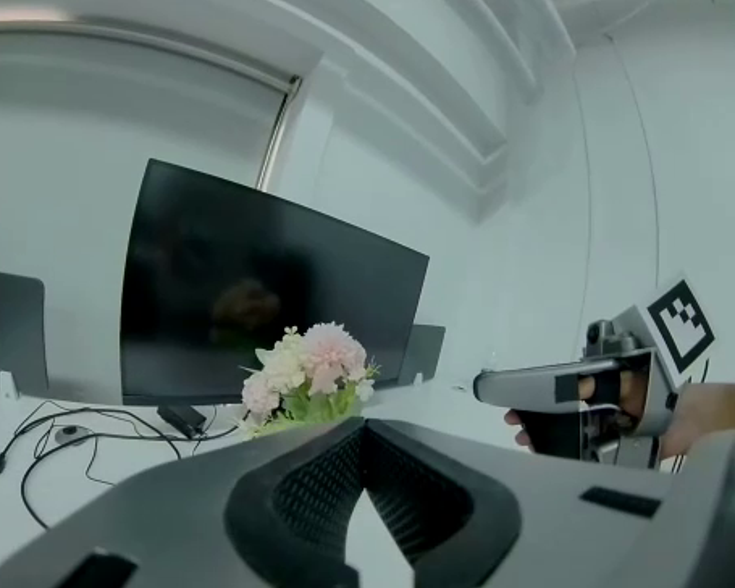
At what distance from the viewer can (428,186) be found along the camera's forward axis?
95.3cm

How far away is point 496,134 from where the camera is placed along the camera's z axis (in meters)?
1.093

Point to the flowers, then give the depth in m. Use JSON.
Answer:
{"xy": [307, 372], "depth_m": 0.237}

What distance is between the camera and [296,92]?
68.1 cm

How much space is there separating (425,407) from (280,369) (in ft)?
2.151

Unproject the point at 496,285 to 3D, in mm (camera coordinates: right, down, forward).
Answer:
(649, -48, 1145)

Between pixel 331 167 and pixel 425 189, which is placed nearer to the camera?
pixel 331 167

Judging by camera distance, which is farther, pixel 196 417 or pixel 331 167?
pixel 331 167

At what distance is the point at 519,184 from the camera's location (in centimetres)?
110.2

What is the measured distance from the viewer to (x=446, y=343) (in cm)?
111.8

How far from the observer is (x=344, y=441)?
0.081 meters

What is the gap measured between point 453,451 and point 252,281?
0.370m

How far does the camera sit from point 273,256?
1.248 ft

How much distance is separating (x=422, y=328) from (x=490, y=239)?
0.660m

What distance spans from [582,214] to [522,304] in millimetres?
515

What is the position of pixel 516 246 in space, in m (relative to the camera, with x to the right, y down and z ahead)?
(0.737, -0.241, 1.098)

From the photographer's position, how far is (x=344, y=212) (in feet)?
2.377

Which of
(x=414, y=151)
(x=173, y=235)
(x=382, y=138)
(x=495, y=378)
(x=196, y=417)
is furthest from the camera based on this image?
(x=414, y=151)
